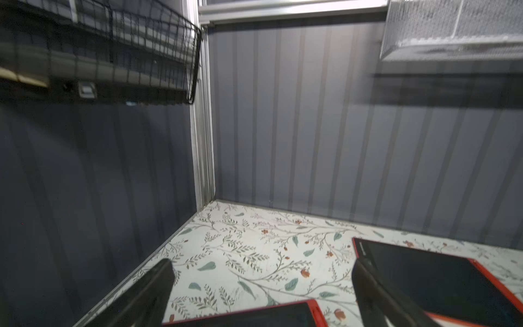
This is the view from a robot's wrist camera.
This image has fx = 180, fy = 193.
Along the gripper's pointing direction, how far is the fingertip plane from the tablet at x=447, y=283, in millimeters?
128 mm forward.
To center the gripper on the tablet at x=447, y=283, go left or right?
I'd say right.
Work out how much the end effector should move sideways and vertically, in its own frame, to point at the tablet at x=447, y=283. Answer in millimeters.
It's 316 mm right and 222 mm down in the gripper's frame.
